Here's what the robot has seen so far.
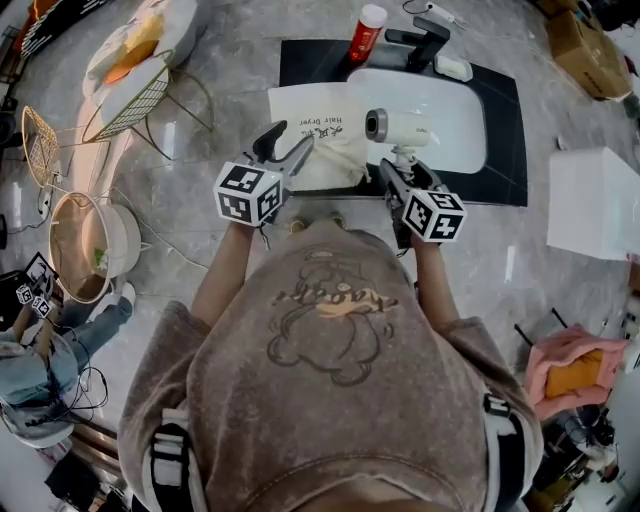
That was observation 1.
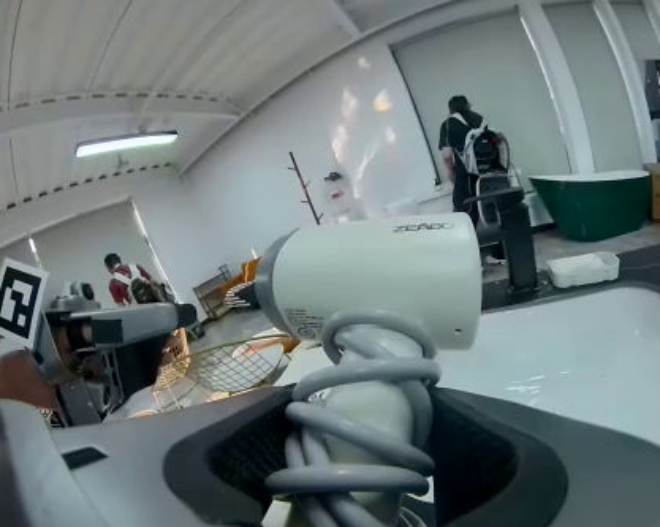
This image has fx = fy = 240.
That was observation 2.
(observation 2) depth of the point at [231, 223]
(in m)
Maybe 4.06 meters.

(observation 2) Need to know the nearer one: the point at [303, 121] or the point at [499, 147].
The closer one is the point at [499, 147].

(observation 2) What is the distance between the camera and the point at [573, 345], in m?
I'd estimate 0.21 meters.

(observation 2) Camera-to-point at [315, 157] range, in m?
That's 3.02 meters.

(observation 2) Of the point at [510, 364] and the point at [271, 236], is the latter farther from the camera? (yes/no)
yes

